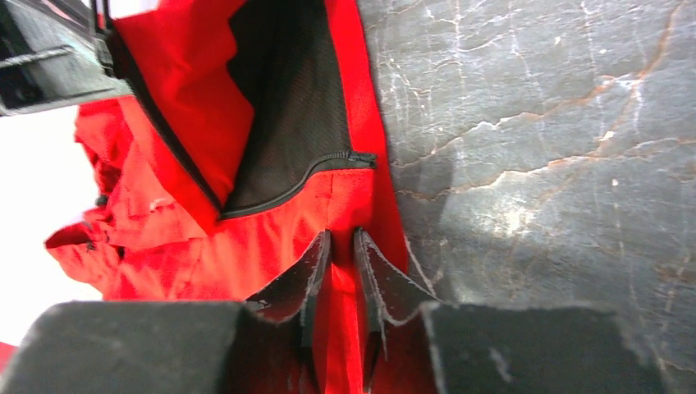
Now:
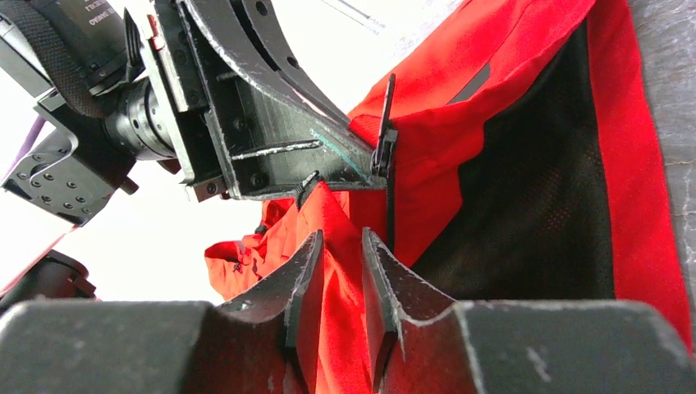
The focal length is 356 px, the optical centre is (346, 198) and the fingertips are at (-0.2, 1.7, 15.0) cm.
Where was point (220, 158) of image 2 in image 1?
out of view
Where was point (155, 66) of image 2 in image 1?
out of view
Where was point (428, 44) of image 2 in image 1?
out of view
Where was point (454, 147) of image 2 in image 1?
[206, 49]
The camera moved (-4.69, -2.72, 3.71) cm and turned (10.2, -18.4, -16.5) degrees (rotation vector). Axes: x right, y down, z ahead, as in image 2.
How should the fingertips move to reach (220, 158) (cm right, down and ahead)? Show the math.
Match in image 1: out of view, so can't triangulate
Depth by eye ≈ 18.2 cm
Right of the camera = (x - centre x) * depth / focal length = (220 - 346) * 18.2 / 356 = -6.4 cm
Down from the camera = (y - centre y) * depth / focal length = (158 - 198) * 18.2 / 356 = -2.0 cm
From the fingertips = (right, down, depth) - fingertips = (-6.4, -2.0, 18.2) - (-0.2, 1.7, 15.0) = (-6.2, -3.7, 3.2) cm
Between the fingers? no
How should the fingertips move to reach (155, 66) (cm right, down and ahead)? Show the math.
Match in image 1: out of view, so can't triangulate
Depth by eye ≈ 16.5 cm
Right of the camera = (x - centre x) * depth / focal length = (155 - 346) * 16.5 / 356 = -8.9 cm
Down from the camera = (y - centre y) * depth / focal length = (66 - 198) * 16.5 / 356 = -6.1 cm
From the fingertips = (right, down, depth) - fingertips = (-8.9, -6.1, 16.5) - (-0.2, 1.7, 15.0) = (-8.7, -7.8, 1.5) cm
Between the fingers? no
